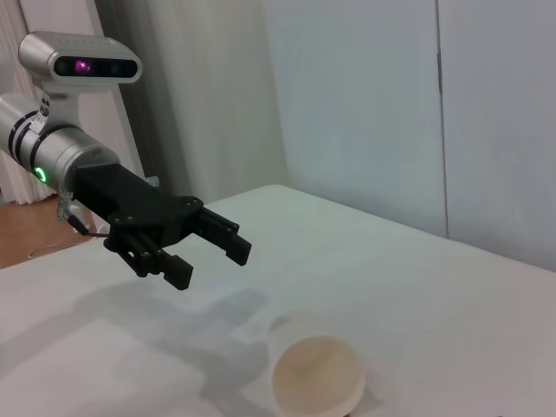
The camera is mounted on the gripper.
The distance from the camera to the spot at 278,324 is fifty-eight centimetres.
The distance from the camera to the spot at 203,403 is forty-seven centimetres.
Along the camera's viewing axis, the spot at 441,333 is fifty-two centimetres out.
